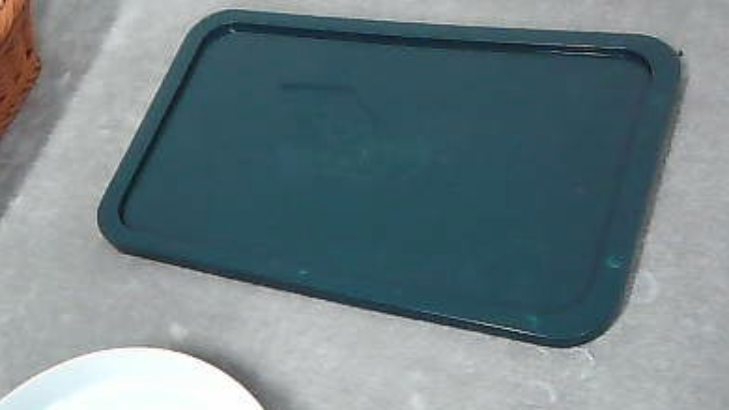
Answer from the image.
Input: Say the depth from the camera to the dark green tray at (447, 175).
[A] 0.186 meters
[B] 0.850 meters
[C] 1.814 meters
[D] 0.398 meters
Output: [D]
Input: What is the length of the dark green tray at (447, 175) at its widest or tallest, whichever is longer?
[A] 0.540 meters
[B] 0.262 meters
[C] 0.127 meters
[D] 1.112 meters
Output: [B]
